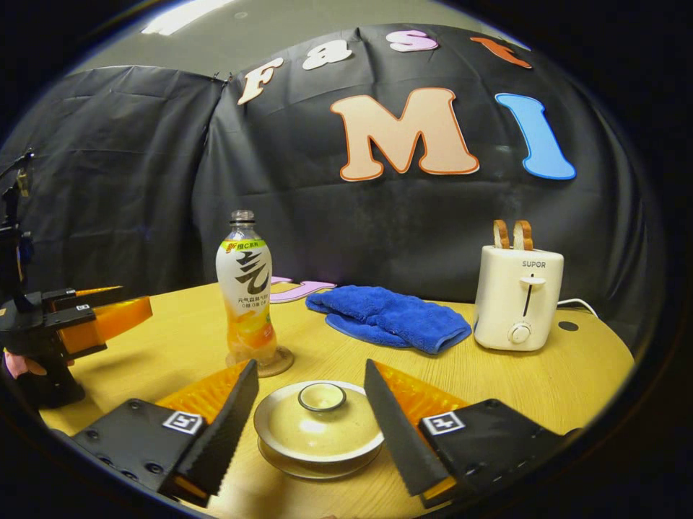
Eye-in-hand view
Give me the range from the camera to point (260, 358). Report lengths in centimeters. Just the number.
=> 24.9
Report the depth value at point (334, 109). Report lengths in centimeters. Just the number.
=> 61.1
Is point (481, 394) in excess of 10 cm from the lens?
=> Yes
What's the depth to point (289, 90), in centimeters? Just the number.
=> 66.1
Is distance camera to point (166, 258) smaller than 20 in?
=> No
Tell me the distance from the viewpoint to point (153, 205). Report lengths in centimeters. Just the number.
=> 77.0
